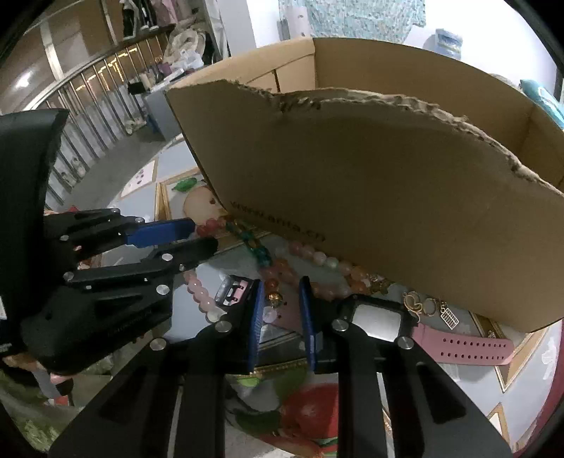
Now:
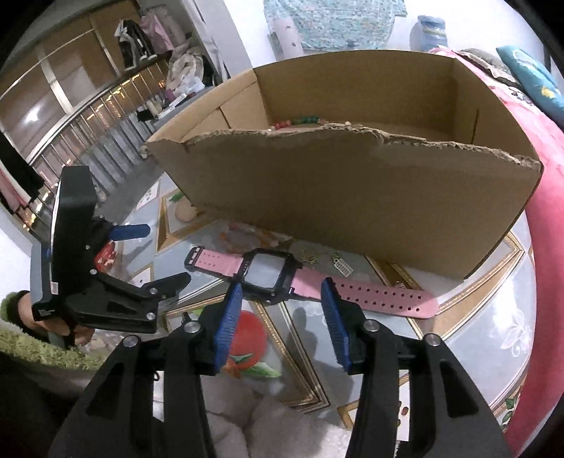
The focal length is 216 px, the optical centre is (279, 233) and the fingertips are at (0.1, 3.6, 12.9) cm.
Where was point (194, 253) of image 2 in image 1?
[234, 289]
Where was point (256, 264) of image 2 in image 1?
[362, 317]
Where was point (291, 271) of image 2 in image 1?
[408, 328]
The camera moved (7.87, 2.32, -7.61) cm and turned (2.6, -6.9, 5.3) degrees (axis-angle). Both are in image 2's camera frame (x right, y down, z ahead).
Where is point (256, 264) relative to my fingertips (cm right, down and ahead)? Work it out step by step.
Match in image 1: (362, 317)
Lens distortion: significant, but it mostly cancels in the depth
With the camera's turn undone = (362, 317) rotated by (-2.6, 6.9, -5.3) degrees = (404, 324)
Disparity in x = 404 - 256 = 148 px
Pixels from centre = 404 - 279 = 125 px
Depth = (focal length * move right - pixels from centre * move ahead) / disparity = (216 * 7.87 - 125 * (-7.61)) / 148 = (1699.92 - (-951.25)) / 148 = 2651.17 / 148 = 17.9 cm
Right of the camera = (x - centre x) * depth / focal length = (256 - 279) * 17.9 / 216 = -1.9 cm
Down from the camera = (y - centre y) * depth / focal length = (264 - 233) * 17.9 / 216 = 2.6 cm
From the fingertips = (right, down, depth) - fingertips = (-1.9, 2.6, 17.9) - (0.1, 3.6, 12.9) = (-2.0, -1.0, 5.0) cm
Between the fingers? no
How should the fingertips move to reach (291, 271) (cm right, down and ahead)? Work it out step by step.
Match in image 1: (408, 328)
Lens distortion: too large to triangulate
Depth: about 16.2 cm
Right of the camera = (x - centre x) * depth / focal length = (291 - 279) * 16.2 / 216 = 0.9 cm
Down from the camera = (y - centre y) * depth / focal length = (271 - 233) * 16.2 / 216 = 2.9 cm
From the fingertips = (right, down, depth) - fingertips = (0.9, 2.9, 16.2) - (0.1, 3.6, 12.9) = (0.8, -0.7, 3.3) cm
Between the fingers? no
